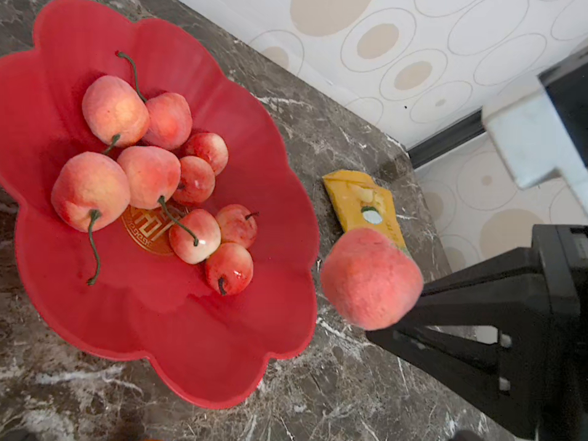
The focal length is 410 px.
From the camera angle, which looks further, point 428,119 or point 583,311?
point 428,119

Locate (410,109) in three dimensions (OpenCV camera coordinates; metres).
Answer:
(0.199, -0.182, 0.762)

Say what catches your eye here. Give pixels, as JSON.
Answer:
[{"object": "red flower-shaped fruit bowl", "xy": [166, 337]}]

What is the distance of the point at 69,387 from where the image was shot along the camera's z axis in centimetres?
20.4

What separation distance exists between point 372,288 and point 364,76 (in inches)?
20.86

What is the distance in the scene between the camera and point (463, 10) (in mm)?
589

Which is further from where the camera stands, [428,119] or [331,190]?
[428,119]

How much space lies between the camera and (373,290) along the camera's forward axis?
17.8 centimetres

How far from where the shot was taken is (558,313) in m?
0.168

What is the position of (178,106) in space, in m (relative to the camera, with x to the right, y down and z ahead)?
(-0.085, -0.077, 0.293)

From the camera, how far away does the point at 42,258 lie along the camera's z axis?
0.592 ft

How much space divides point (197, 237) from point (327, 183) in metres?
0.268

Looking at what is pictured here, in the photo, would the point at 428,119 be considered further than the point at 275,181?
Yes

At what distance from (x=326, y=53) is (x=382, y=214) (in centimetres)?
22.3

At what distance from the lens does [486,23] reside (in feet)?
2.041

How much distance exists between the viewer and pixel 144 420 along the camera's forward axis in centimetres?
22.9

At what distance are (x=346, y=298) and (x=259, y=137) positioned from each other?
21.2 centimetres

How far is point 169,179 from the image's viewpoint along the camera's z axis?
260 mm
